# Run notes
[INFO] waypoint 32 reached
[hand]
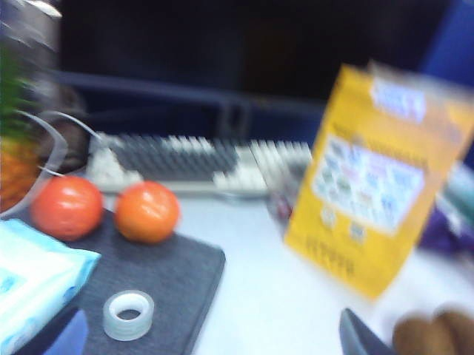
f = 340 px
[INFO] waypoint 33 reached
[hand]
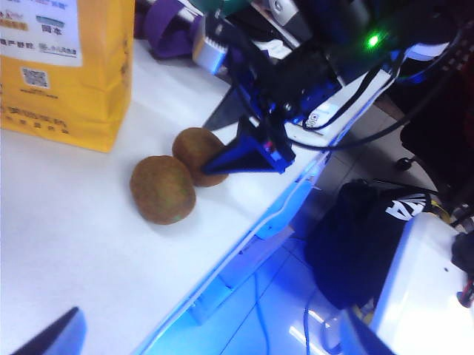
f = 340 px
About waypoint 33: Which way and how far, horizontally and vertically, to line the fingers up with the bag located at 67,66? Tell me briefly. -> About 13.8cm left and 2.5cm up.
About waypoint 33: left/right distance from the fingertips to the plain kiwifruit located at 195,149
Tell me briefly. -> Maybe 4.4cm left.
